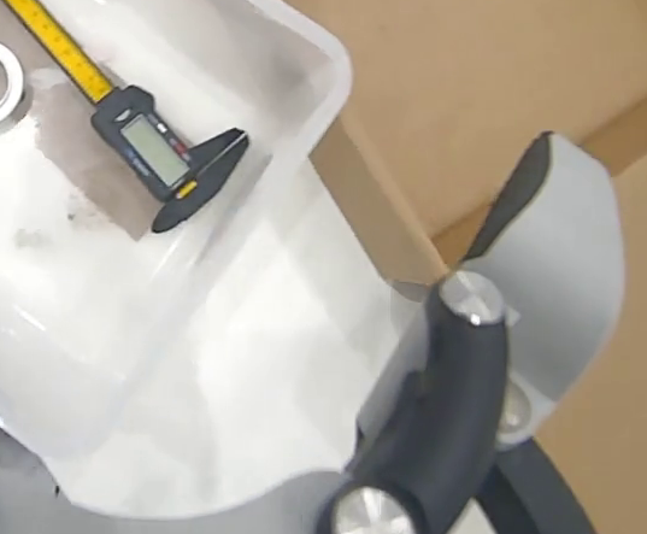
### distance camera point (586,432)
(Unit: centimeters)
33.9 centimeters

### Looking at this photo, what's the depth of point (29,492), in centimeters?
6.2 centimeters

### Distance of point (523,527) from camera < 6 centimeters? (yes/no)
no

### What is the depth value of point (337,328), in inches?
13.4 inches

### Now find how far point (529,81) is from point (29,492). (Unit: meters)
0.372 meters

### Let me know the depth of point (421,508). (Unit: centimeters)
7.4 centimeters

